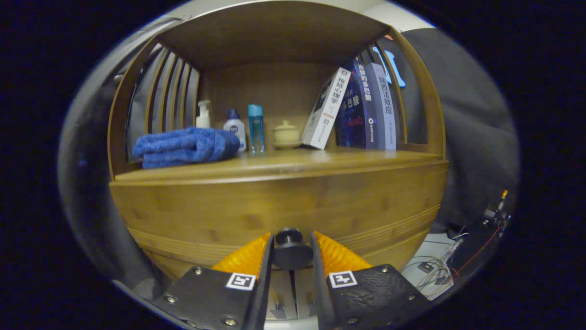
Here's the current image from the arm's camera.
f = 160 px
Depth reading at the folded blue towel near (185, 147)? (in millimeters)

185 millimeters.

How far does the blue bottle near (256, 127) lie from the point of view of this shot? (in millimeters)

403 millimeters.

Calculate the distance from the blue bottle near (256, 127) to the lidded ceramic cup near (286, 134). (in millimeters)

88 millimeters.

